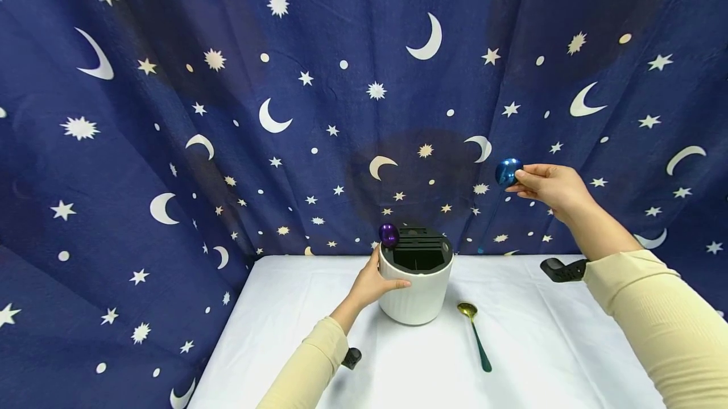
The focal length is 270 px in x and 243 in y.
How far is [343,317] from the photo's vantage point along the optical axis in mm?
449

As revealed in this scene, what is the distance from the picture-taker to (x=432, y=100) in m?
0.49

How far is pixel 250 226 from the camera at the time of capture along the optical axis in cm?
76.0

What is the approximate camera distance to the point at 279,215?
71.7 cm

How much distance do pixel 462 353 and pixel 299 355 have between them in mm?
367

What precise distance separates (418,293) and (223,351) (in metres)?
0.46

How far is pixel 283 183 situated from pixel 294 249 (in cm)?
29.3

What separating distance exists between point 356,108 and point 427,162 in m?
0.20

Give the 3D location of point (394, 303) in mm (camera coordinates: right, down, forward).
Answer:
(89, 239, 576)

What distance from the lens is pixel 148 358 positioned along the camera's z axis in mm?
466

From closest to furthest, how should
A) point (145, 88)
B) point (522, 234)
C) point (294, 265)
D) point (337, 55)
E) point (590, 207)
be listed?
point (590, 207) → point (337, 55) → point (145, 88) → point (522, 234) → point (294, 265)

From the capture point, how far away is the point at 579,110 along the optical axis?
503 mm

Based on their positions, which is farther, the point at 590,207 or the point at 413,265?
the point at 413,265

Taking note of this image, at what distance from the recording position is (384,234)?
541 mm

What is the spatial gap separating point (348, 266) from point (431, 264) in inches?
11.42

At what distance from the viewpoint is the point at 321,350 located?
0.38 meters

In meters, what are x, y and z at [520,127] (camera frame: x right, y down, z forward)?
(0.302, -0.153, 0.482)

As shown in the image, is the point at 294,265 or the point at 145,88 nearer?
the point at 145,88

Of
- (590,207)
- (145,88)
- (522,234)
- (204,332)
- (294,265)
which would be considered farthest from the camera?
(294,265)

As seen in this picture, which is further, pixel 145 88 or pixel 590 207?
pixel 145 88

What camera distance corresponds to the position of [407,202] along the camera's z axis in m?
0.64

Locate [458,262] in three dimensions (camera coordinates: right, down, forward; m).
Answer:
(0.297, 0.183, 0.754)

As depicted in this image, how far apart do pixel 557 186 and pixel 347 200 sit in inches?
16.43
